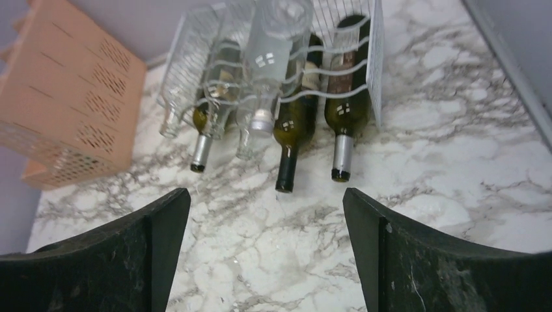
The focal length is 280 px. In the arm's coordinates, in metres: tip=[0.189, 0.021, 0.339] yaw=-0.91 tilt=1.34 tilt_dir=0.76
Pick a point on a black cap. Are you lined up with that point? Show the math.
Black cap: at (340, 175)
Spot straight below the gripper: (358, 256)
Offset right in the image ≈ -0.005 m
Offset up in the image ≈ 0.111 m
Image right, in the arm's axes = (cos(yaw), sin(yaw)) = (cos(-0.91), sin(-0.91)) = (0.614, -0.790)
Image up, in the arm's axes = (-sin(yaw), cos(yaw)) = (0.790, 0.614)
Move = offset right × image right + offset up × image up = -0.005 × (0.614, -0.790) + 0.111 × (0.790, 0.614) = (0.085, 0.072) m
New position = tip + move = (0.189, 0.021) + (0.085, 0.072) = (0.274, 0.093) m
Distance to move = √(0.085² + 0.072²) = 0.111 m
Lined up (within 0.02 m)? 0.111 ≥ 0.02, so no
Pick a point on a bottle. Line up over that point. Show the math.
Bottle: at (347, 110)
Spot straight below the gripper: (358, 256)
Offset right in the image ≈ 0.021 m, ignoring height (the point only appears left of the landing spot because of the viewpoint)
Offset up in the image ≈ 0.206 m
Image right, in the arm's axes = (cos(yaw), sin(yaw)) = (cos(-0.91), sin(-0.91)) = (0.614, -0.790)
Image up, in the arm's axes = (-sin(yaw), cos(yaw)) = (0.790, 0.614)
Move = offset right × image right + offset up × image up = 0.021 × (0.614, -0.790) + 0.206 × (0.790, 0.614) = (0.176, 0.110) m
New position = tip + move = (0.189, 0.021) + (0.176, 0.110) = (0.365, 0.131) m
Distance to move = √(0.176² + 0.110²) = 0.208 m
Lined up before the move (within 0.02 m)? 0.208 ≥ 0.02, so no
